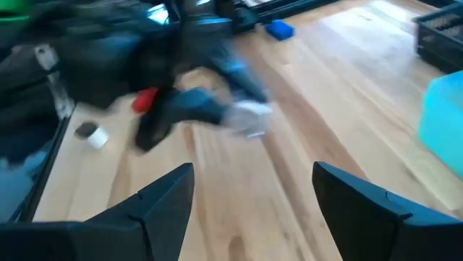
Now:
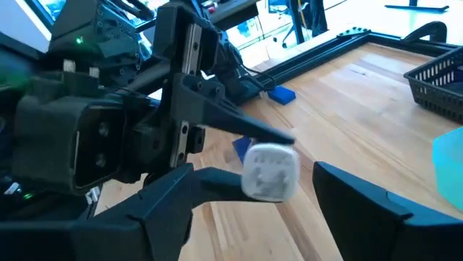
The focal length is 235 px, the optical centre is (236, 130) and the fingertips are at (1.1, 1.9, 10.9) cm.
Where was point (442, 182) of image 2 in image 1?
[426, 125]
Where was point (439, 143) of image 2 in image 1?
[436, 85]
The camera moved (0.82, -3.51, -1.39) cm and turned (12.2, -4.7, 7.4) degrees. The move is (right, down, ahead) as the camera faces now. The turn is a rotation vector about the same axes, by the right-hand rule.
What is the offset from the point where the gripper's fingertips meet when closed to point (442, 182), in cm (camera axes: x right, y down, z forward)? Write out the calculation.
In image 1: (426, 125)
Lens distortion: small
With the camera's turn undone = (426, 125) rotated by (-12.2, 4.7, -7.4) degrees = (463, 149)
Disparity in y = 149 - 182 = -33 px
Pixels from centre = 149 - 130 = 19 px
Depth = (focal length · move down - pixels from centre · move ahead) / disparity = (235 · (-3.51) - 19 · (-1.39)) / (-33) = (-824.85 - (-26.41)) / (-33) = -798.44 / (-33) = 24.2 cm
Right of the camera ≈ 21.5 cm
Down from the camera ≈ 5.4 cm
From the fingertips = (right, down, depth) - fingertips = (21.5, 5.4, 24.2) - (1.1, 1.9, 10.9) = (20.4, 3.5, 13.3) cm
Between the fingers? no
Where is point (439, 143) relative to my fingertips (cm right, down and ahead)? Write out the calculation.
In image 1: (436, 85)
Lens distortion: small
With the camera's turn undone = (436, 85) rotated by (-12.2, 4.7, -7.4) degrees = (460, 106)
Disparity in y = 106 - 143 = -37 px
Pixels from centre = 106 - 130 = -24 px
Depth = (focal length · move down - pixels from centre · move ahead) / disparity = (235 · (-3.51) - (-24) · (-1.39)) / (-37) = (-824.85 - 33.36) / (-37) = -858.21 / (-37) = 23.2 cm
Right of the camera ≈ 20.3 cm
Down from the camera ≈ 1.3 cm
From the fingertips = (right, down, depth) - fingertips = (20.3, 1.3, 23.2) - (1.1, 1.9, 10.9) = (19.2, -0.6, 12.3) cm
Between the fingers? no
